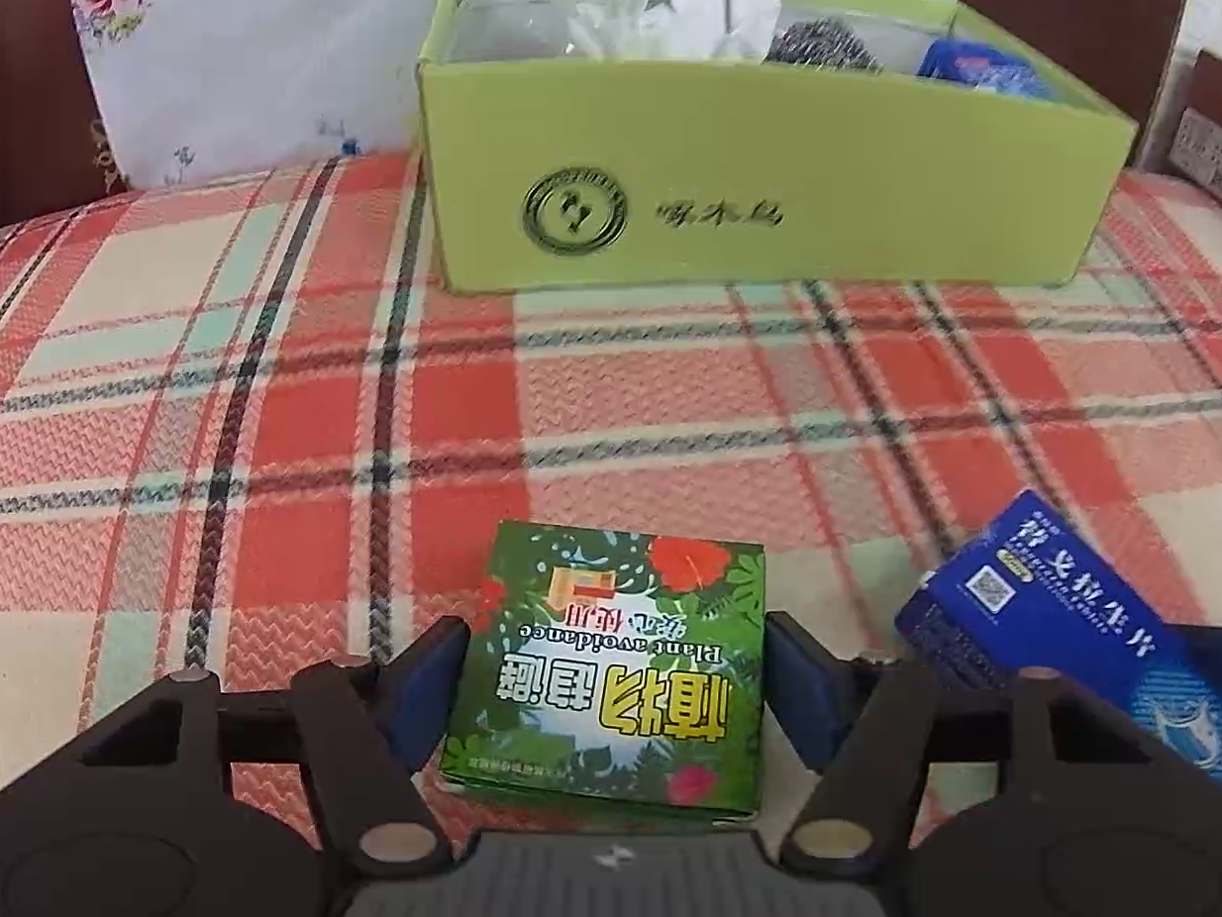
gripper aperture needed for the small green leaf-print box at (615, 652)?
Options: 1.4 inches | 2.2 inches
2.2 inches
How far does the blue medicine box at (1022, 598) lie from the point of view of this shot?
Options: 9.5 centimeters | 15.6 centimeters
15.6 centimeters
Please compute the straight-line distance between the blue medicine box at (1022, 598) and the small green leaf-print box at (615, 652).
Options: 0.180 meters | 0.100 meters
0.100 meters
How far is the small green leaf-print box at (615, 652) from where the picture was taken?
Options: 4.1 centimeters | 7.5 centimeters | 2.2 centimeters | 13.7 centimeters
13.7 centimeters
